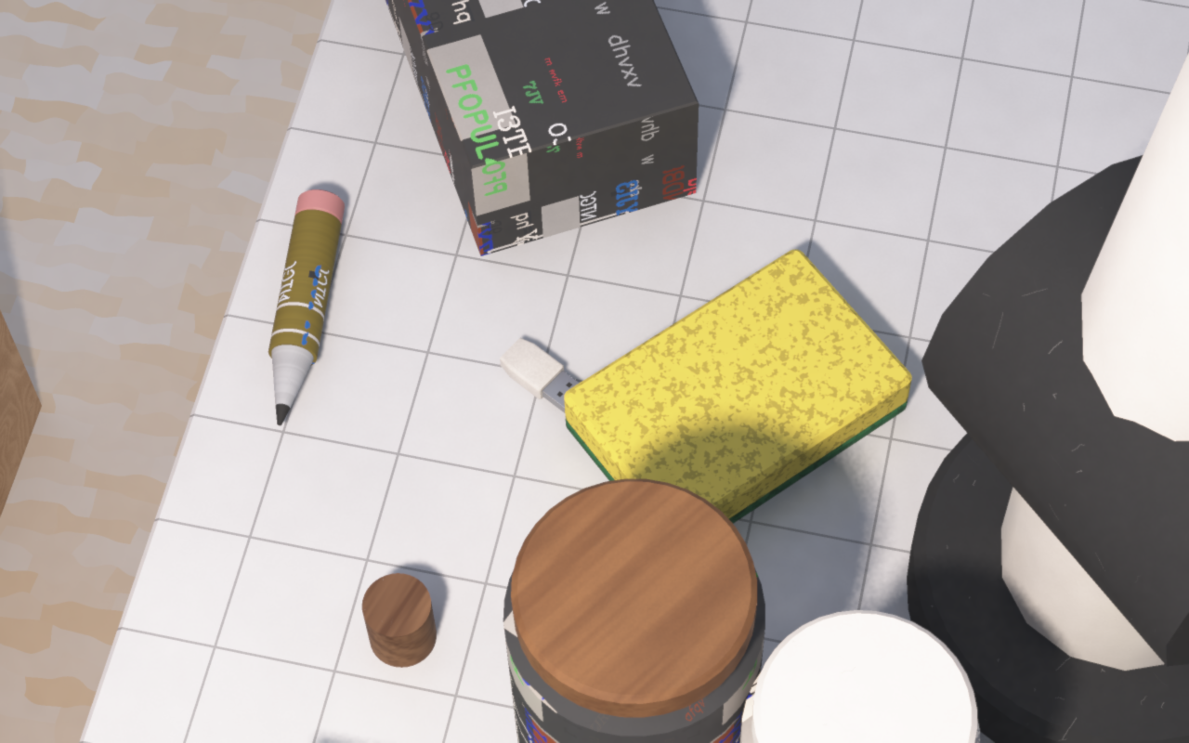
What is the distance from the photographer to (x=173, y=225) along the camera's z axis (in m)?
1.79

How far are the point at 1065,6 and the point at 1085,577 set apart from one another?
31.8 centimetres

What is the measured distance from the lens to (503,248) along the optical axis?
39.53 inches

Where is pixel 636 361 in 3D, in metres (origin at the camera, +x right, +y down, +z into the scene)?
(0.016, -0.004, 0.952)

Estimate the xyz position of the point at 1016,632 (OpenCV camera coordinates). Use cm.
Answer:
(14.6, 9.1, 88.4)

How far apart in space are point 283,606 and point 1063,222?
329 millimetres

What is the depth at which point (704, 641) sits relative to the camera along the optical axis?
2.505 feet

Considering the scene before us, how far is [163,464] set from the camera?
1696 millimetres

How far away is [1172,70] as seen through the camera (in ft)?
3.42

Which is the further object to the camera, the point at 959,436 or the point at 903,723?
the point at 959,436

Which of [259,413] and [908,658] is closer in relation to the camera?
[908,658]

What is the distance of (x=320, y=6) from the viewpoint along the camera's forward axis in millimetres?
1879

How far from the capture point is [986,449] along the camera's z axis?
2.663 feet

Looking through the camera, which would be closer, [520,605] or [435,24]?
[520,605]

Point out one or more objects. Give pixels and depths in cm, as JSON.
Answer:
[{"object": "USB stick", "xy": [537, 372], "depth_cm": 96.9}, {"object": "jar", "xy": [633, 619], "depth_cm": 76.7}]

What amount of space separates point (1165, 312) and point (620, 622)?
0.19 metres

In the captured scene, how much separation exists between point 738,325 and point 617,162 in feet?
0.26

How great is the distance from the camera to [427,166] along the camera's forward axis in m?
1.03
